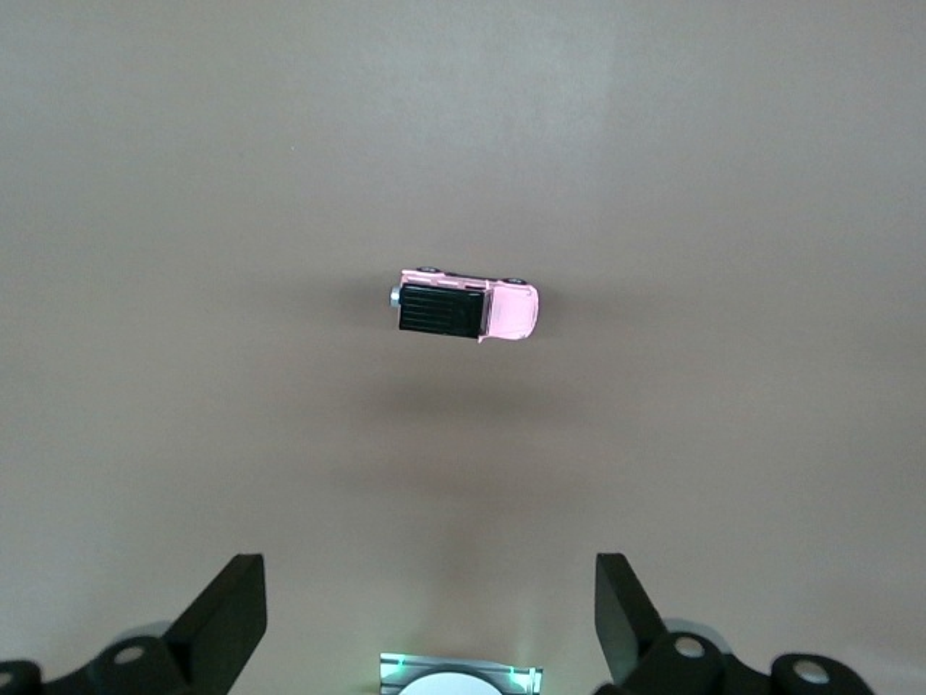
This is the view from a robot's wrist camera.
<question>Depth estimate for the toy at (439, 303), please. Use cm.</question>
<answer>48.6 cm</answer>
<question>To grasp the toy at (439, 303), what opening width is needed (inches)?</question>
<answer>2.2 in</answer>
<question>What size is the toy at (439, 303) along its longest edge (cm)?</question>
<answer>13.1 cm</answer>
